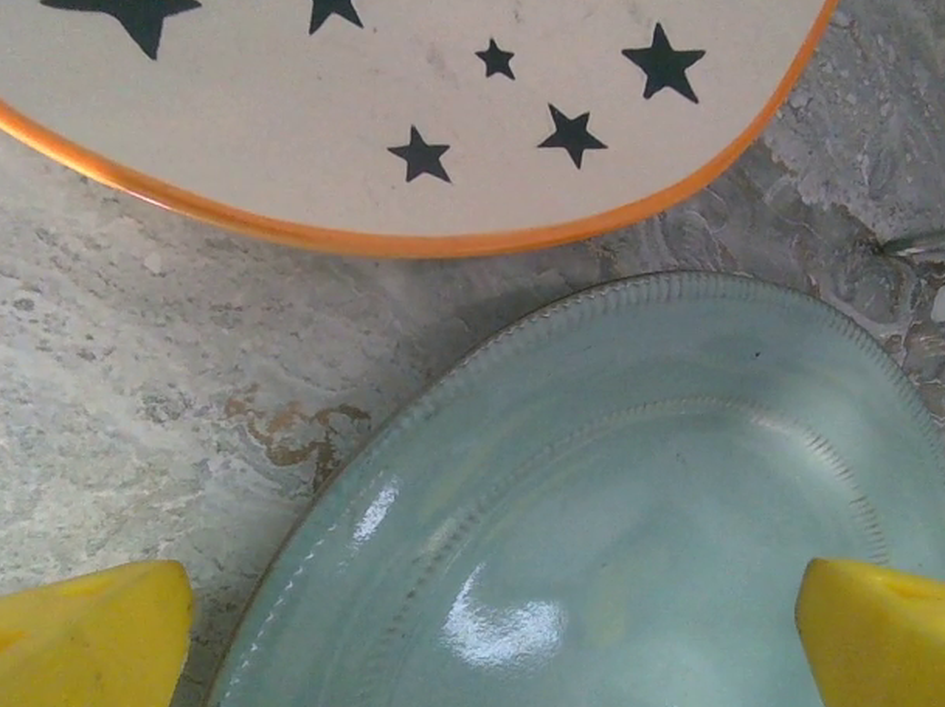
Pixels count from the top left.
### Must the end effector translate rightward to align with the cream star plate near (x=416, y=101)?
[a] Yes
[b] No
[b]

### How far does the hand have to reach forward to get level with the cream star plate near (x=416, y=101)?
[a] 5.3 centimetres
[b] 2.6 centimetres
[a]

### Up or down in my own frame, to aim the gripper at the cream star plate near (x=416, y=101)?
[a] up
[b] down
[a]

